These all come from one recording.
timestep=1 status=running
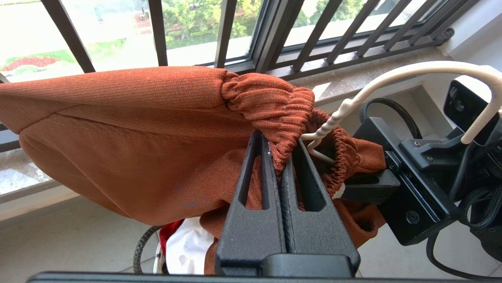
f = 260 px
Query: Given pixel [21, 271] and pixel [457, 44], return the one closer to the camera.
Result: Pixel [21, 271].
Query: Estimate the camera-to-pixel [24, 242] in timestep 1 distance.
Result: 30.9 inches.
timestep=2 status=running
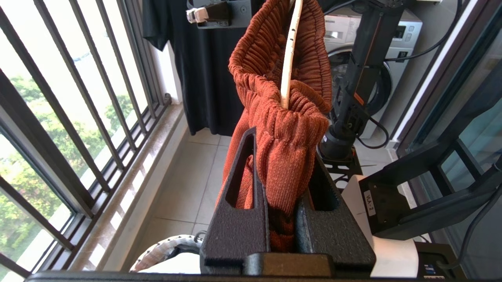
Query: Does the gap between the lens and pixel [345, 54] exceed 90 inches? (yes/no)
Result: No.
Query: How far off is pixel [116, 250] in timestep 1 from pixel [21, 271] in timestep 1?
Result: 10.3 inches.
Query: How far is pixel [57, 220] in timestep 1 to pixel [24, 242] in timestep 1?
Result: 3.9 inches.
